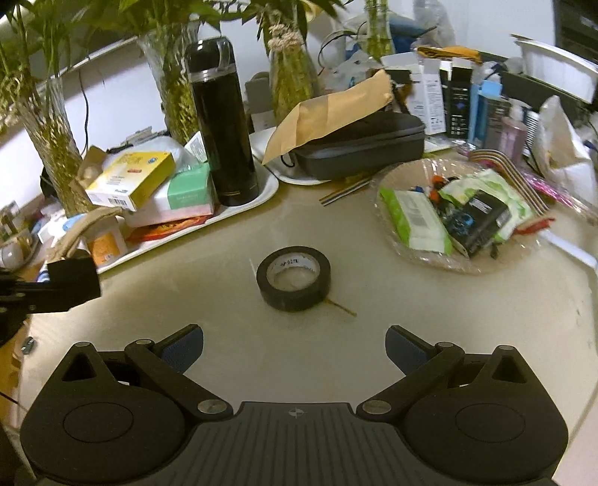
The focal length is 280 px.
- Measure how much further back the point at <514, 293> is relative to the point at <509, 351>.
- approx. 15 cm
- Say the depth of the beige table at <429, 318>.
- approx. 23 cm
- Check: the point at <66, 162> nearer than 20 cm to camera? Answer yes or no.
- no
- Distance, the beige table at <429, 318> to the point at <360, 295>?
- approx. 7 cm
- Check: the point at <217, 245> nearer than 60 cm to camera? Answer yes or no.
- yes
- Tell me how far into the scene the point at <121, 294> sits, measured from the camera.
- approx. 30 cm
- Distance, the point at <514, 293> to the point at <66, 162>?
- approx. 68 cm
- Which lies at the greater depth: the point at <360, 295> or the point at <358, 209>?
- the point at <358, 209>
